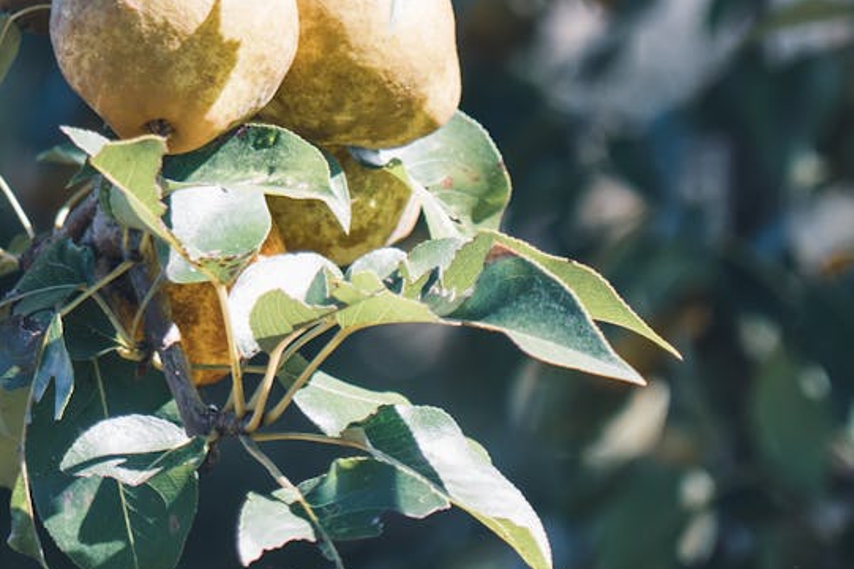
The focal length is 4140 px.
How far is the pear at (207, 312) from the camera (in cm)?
101.4
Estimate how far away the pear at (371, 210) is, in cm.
103.6
